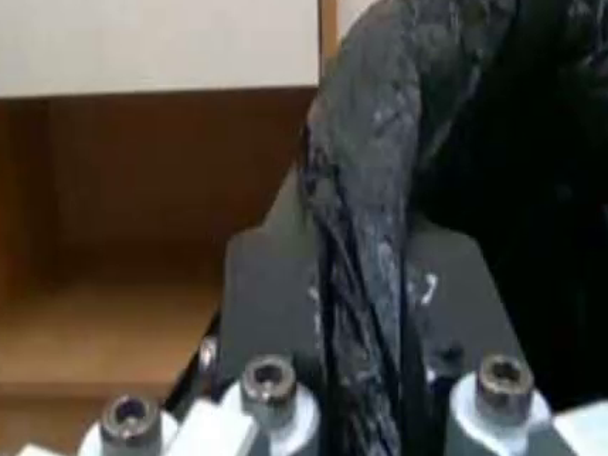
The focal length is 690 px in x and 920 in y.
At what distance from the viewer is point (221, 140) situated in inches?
34.72

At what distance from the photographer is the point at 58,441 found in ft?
2.19

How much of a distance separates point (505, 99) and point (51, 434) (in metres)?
0.61

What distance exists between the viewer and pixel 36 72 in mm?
570

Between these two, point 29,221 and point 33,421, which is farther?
point 29,221

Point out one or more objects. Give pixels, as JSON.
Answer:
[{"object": "black bag", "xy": [508, 183]}]

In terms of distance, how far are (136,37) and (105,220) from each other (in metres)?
0.40

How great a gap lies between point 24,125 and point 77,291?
0.16m

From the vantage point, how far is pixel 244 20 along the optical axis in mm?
552

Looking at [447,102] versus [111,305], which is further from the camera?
[111,305]

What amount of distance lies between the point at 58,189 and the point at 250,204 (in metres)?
0.26

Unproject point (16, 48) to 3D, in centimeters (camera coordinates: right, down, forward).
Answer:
(-24.1, -11.2, 56.4)

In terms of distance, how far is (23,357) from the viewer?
682 millimetres

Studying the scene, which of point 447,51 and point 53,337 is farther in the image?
point 53,337

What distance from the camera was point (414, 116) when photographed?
13.1cm

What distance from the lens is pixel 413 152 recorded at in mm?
128

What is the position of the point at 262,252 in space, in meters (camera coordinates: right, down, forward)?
(-0.007, 0.003, 0.119)

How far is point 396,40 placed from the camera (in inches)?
5.42
